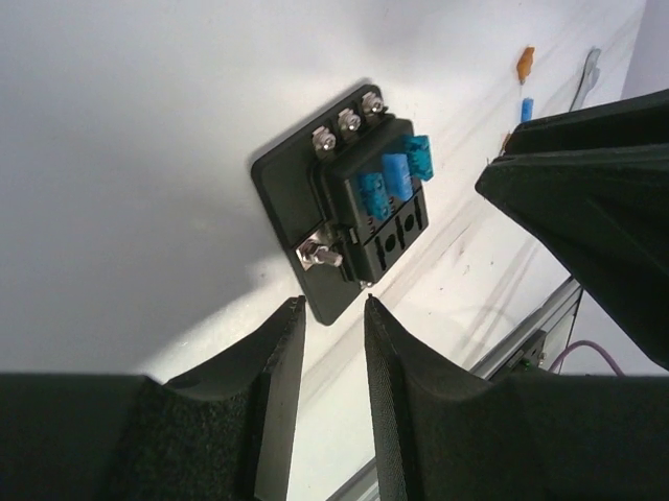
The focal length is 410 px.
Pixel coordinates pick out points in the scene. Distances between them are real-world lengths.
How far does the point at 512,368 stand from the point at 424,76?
1.231 feet

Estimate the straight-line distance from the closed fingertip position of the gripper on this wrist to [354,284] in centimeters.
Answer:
4.7

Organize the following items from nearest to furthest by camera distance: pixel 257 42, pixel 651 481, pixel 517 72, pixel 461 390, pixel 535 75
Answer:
pixel 651 481 → pixel 461 390 → pixel 257 42 → pixel 517 72 → pixel 535 75

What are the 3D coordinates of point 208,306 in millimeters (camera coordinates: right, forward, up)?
(-44, 144, -19)

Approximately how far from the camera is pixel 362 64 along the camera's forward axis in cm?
16.6

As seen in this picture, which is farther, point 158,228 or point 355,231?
point 355,231

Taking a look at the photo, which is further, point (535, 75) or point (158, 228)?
point (535, 75)

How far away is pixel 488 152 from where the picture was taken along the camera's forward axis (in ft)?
0.905

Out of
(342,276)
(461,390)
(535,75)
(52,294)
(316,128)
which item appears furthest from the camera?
(535,75)

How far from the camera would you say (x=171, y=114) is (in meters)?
0.117

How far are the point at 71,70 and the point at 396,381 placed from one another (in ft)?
0.337

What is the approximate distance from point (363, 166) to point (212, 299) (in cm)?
7.4

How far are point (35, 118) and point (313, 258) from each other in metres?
0.098

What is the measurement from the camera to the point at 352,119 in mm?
164

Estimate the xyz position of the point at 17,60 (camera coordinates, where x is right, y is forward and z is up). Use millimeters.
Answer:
(-70, 89, 43)

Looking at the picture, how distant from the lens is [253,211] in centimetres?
14.7

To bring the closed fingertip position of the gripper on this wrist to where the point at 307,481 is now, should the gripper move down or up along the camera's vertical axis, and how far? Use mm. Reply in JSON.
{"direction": "down", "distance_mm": 108}

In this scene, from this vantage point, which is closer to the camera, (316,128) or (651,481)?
(651,481)

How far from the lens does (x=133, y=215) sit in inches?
4.59

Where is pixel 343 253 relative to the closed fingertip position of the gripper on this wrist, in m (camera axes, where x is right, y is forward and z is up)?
(0.010, 0.025, 0.018)

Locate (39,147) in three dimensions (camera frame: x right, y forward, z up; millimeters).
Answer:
(-70, 96, 25)

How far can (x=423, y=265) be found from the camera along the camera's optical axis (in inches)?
9.94

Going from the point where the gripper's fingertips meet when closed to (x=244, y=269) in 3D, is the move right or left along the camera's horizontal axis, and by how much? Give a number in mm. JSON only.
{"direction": "left", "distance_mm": 27}

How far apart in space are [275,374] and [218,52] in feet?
0.314

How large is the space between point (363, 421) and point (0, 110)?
22.9 centimetres

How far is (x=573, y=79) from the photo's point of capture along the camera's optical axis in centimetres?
36.7

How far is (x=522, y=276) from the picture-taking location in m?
0.415
